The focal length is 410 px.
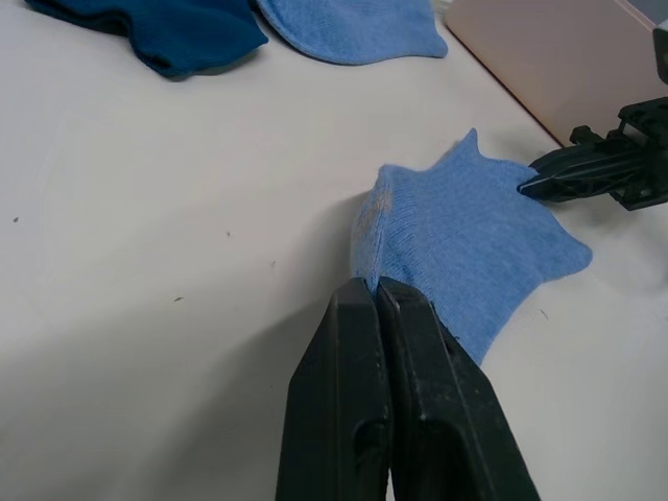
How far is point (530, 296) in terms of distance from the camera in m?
0.196

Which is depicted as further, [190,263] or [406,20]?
[406,20]

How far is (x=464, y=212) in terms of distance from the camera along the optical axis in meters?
0.195

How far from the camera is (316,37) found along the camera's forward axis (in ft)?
0.772

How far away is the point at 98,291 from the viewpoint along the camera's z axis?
0.340 feet

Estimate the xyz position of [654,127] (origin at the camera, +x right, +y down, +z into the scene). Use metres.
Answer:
(0.184, -0.069, 0.231)

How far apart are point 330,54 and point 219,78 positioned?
0.280ft

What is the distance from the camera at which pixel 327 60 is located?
23.7 cm

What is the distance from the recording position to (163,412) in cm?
9.5

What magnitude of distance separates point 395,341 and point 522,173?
0.692 ft

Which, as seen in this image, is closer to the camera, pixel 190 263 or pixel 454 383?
pixel 454 383

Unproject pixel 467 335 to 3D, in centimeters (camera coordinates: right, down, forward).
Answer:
(4.8, 3.1, 14.8)

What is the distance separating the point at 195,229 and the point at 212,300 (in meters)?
0.025

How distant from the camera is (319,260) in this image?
144 millimetres

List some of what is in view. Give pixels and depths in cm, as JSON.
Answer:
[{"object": "pinched fabric", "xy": [459, 251], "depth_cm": 17.4}]

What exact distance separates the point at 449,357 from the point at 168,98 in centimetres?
14.3

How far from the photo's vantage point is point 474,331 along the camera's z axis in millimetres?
151

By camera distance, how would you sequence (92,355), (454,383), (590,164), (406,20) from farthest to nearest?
(406,20) → (590,164) → (92,355) → (454,383)
